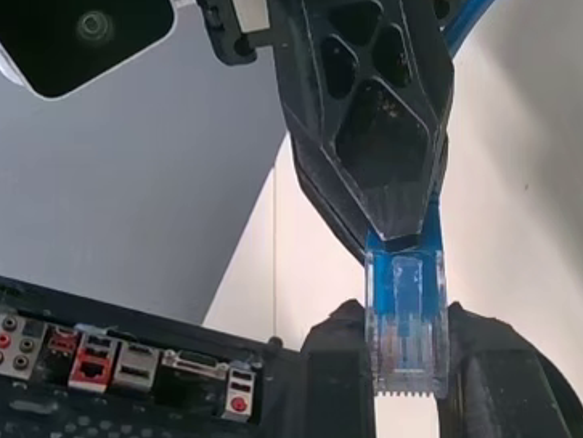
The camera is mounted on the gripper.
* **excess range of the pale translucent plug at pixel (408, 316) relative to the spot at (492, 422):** 2.0 centimetres
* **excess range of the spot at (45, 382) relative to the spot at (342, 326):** 21.8 centimetres
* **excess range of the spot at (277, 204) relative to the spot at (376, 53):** 45.0 centimetres
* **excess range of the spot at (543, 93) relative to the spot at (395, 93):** 12.7 centimetres
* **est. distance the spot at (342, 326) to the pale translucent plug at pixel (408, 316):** 1.0 centimetres
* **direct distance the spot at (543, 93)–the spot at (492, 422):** 18.5 centimetres
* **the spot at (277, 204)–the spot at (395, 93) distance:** 45.4 centimetres
